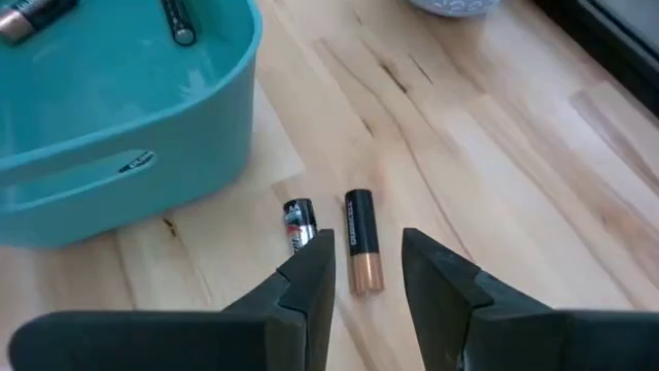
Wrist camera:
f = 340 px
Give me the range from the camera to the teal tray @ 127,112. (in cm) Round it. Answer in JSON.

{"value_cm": 18}

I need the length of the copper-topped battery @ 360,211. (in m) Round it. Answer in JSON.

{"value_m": 0.05}

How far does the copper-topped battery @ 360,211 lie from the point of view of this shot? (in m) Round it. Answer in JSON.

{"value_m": 0.16}

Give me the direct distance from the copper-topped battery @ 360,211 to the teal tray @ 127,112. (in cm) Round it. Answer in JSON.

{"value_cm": 14}

